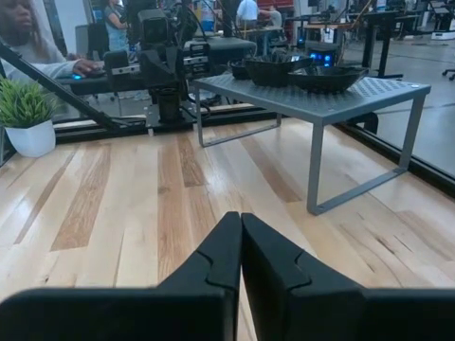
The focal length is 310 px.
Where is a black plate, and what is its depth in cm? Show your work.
Position in the image: (320, 80)
Endpoints: (290, 80), (358, 80)
Apparent span = 358 - 290 = 68 px
Actual span: about 9.1 cm
Distance from the camera = focal length * actual span / apparent span = 310 * 9.1 / 68 = 41.5 cm
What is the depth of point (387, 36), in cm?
419.8
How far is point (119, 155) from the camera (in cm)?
62.8
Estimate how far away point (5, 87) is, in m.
0.59
